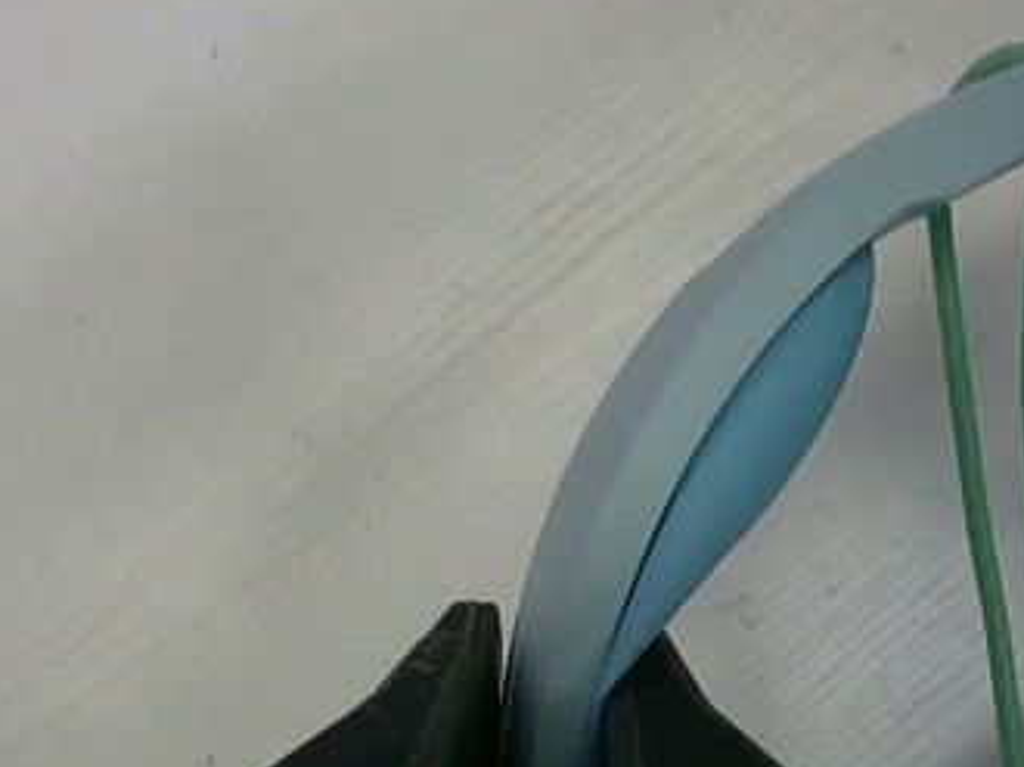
longest dimension the ear cushion located at x=752, y=451
A: 8 centimetres
B: 13 centimetres
C: 3 centimetres
D: 5 centimetres
D: 5 centimetres
So how far away from us is the ear cushion located at x=752, y=451 in this picture?
A: 34 centimetres
B: 58 centimetres
C: 20 centimetres
D: 12 centimetres
D: 12 centimetres
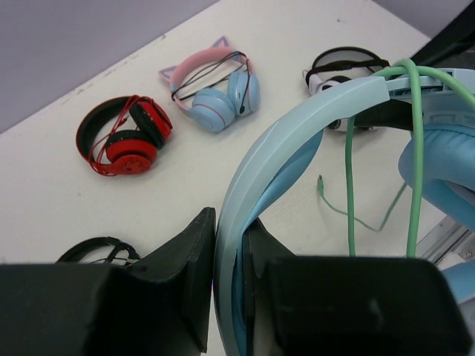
So how far away from us is the ear cushion located at x=126, y=142 in this picture?
A: 16 centimetres
B: 10 centimetres
C: 49 centimetres
D: 28 centimetres
C: 49 centimetres
